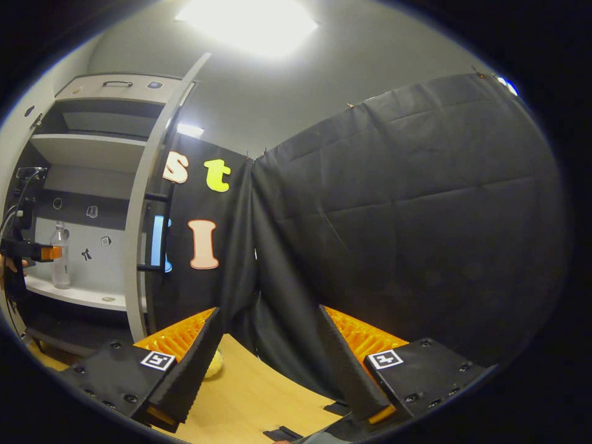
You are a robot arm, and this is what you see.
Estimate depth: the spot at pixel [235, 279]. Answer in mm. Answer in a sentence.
The distance between the camera and the spot at pixel [235, 279] comes out to 1037 millimetres.
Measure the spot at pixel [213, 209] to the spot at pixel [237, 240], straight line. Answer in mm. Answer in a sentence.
The straight-line distance between the spot at pixel [213, 209] and the spot at pixel [237, 240] is 247 millimetres.
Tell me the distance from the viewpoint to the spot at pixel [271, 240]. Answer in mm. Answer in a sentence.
Measured from the camera, the spot at pixel [271, 240] is 1052 millimetres away.
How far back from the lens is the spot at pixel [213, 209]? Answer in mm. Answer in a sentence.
Relative to the camera, the spot at pixel [213, 209] sits at a depth of 1036 millimetres.
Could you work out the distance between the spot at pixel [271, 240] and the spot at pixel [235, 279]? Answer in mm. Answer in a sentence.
The direct distance between the spot at pixel [271, 240] and the spot at pixel [235, 279] works out to 328 millimetres.
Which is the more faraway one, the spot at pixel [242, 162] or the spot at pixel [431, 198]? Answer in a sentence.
Of the spot at pixel [242, 162] and the spot at pixel [431, 198], the camera is farther from the spot at pixel [242, 162].
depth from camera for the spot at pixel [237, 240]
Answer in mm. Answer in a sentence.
The camera sees the spot at pixel [237, 240] at a depth of 1099 millimetres.
